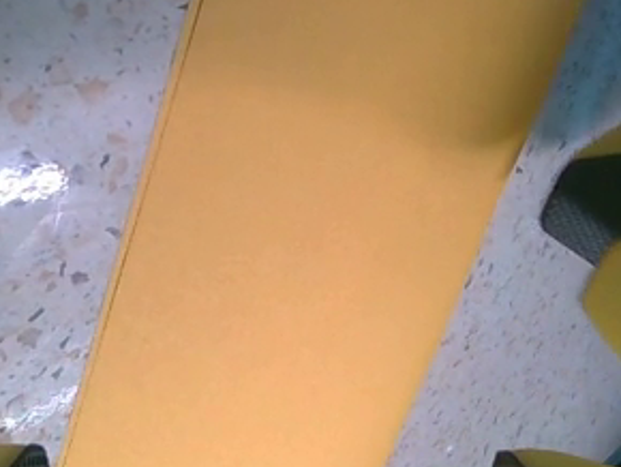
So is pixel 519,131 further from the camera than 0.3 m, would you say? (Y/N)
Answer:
N
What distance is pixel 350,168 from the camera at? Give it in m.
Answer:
0.146 m
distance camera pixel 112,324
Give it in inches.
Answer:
4.7 in
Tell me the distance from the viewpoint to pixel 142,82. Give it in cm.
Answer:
10.3 cm
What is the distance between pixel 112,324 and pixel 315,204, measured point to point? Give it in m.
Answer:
0.042 m
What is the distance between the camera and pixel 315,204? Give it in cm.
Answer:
14.4 cm
